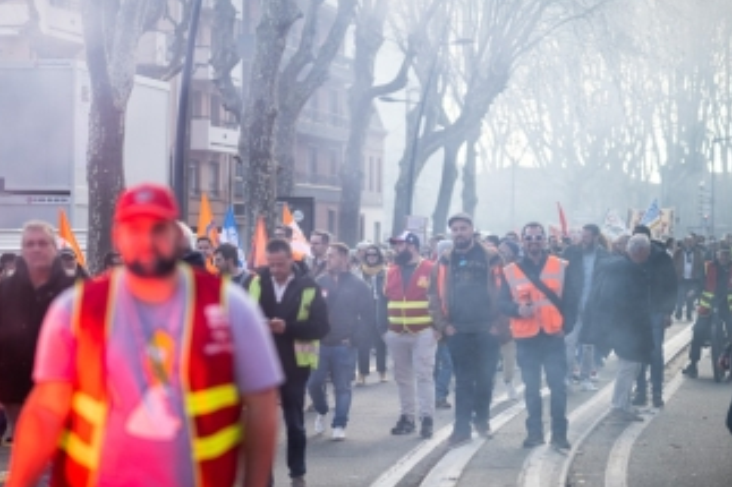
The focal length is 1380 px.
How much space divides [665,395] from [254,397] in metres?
14.1

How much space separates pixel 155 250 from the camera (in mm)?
3548

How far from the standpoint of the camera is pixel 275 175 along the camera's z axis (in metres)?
25.3

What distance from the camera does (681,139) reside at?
2275 inches

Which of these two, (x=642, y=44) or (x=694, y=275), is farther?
(x=642, y=44)

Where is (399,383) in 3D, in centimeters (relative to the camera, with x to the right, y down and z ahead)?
(33, 136, 1341)

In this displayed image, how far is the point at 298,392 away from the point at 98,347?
5.99m

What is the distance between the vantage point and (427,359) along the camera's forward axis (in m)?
13.3

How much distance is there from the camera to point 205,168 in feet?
176

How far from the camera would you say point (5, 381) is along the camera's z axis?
731 centimetres

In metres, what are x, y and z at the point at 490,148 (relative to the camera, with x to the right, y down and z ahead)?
(5.56, -4.26, 62.41)

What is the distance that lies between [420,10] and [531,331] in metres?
24.6

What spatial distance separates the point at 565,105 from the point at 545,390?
138ft

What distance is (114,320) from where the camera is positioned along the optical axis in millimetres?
3548

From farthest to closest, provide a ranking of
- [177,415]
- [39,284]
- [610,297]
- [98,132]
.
[98,132] → [610,297] → [39,284] → [177,415]

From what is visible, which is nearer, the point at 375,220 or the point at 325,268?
the point at 325,268

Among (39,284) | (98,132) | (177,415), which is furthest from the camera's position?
(98,132)

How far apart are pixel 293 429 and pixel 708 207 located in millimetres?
52503

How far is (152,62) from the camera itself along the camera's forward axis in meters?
47.3

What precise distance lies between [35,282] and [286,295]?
9.01ft

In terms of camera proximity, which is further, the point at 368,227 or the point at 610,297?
the point at 368,227

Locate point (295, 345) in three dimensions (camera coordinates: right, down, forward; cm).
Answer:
(-50, 73, 989)

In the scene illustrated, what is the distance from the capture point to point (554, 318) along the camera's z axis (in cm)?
1205
